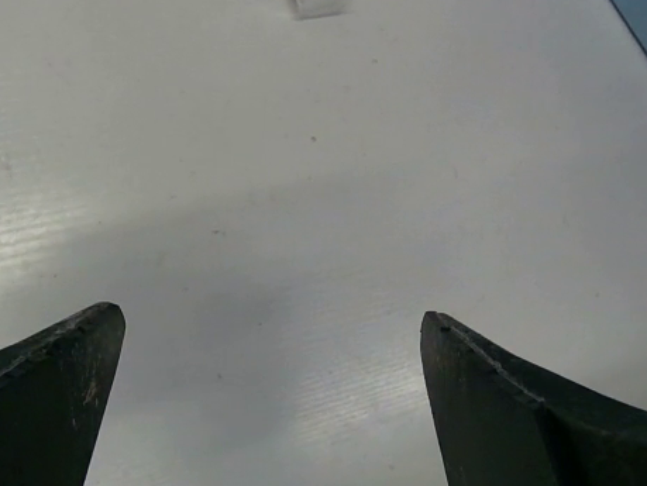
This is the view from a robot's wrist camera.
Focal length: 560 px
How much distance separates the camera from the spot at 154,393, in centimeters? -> 28
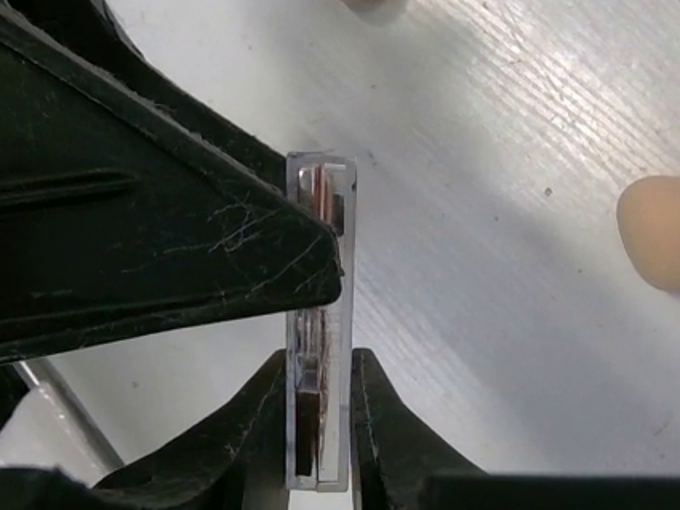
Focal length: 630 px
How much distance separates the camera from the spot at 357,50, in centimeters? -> 28
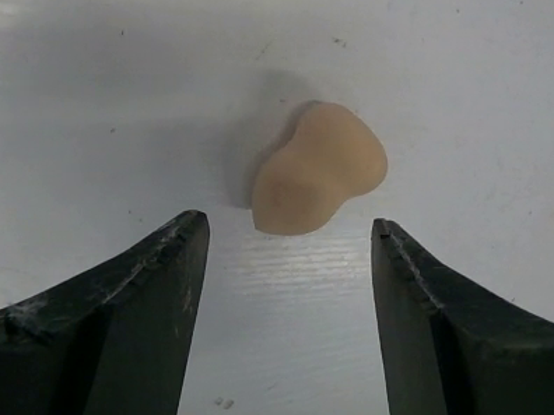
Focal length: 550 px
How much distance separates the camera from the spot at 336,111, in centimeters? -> 20
